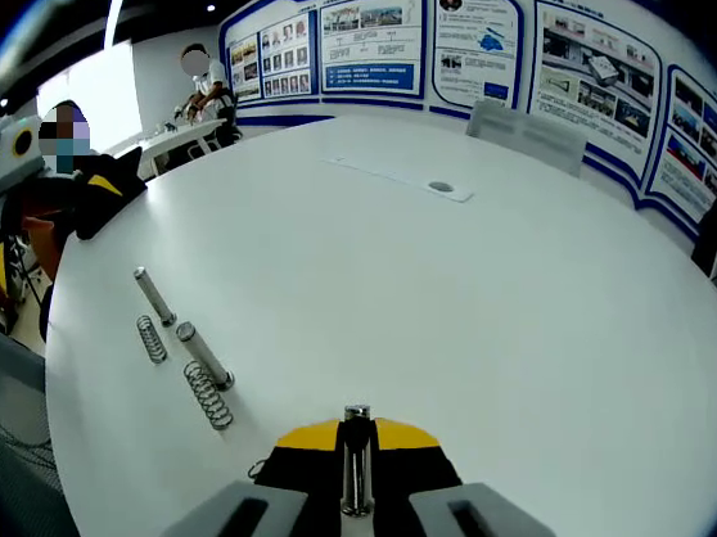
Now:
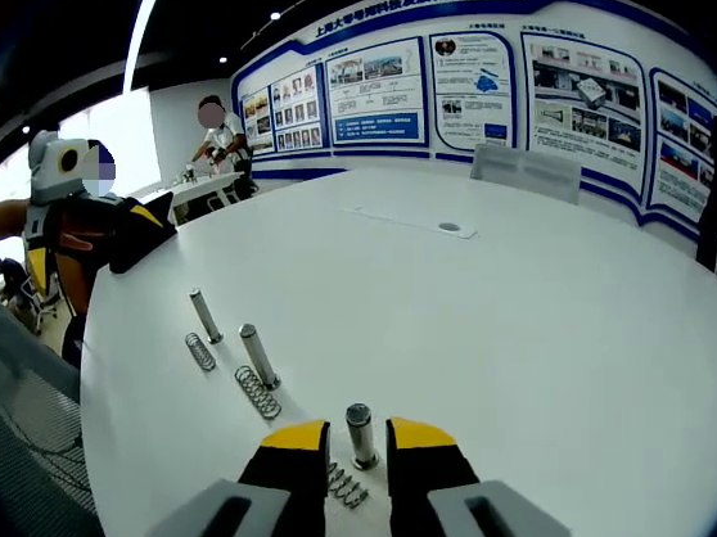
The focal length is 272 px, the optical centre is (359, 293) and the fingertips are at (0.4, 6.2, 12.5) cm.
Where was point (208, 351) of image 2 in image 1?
[159, 338]
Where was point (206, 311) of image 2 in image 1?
[155, 292]
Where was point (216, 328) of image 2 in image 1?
[168, 309]
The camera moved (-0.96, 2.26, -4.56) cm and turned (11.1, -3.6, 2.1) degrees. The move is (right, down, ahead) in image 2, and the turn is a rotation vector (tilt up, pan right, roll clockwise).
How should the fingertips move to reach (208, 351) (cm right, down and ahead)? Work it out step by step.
Match in image 1: (159, 338)
Lens distortion: large, but it has little effect on this depth
With the camera's turn undone = (159, 338) rotated by (-11.1, 3.6, -2.1) degrees = (177, 399)
Parallax in y = 399 − 351 = 48 px
Pixels from centre = 399 − 293 = 106 px
Depth = (focal length × move down − pixels from centre × move ahead) / parallax = (272 × 2.26 − 106 × (-4.56)) / 48 = (614.72 − (-483.36)) / 48 = 1098.08 / 48 = 22.9 cm
Right of the camera ≈ -14.5 cm
Down from the camera ≈ 5.6 cm
Offset = (right, down, depth) − fingertips = (-14.5, 5.6, 22.9) − (0.4, 6.2, 12.5) = (-14.9, -0.6, 10.4) cm
If I closed now, would that point be between the fingertips? no
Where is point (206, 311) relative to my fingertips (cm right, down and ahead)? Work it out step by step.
Match in image 1: (155, 292)
Lens distortion: large, but it has little effect on this depth
With the camera's turn undone = (155, 292) rotated by (-11.1, 3.6, -2.1) degrees = (178, 351)
Parallax in y = 351 − 311 = 40 px
Pixels from centre = 351 − 293 = 58 px
Depth = (focal length × move down − pixels from centre × move ahead) / parallax = (272 × 2.26 − 58 × (-4.56)) / 40 = (614.72 − (-264.48)) / 40 = 879.2 / 40 = 22.0 cm
Right of the camera ≈ -14.0 cm
Down from the camera ≈ 1.7 cm
Offset = (right, down, depth) − fingertips = (-14.0, 1.7, 22.0) − (0.4, 6.2, 12.5) = (-14.4, -4.5, 9.5) cm
If I closed now, would that point be between the fingertips? no
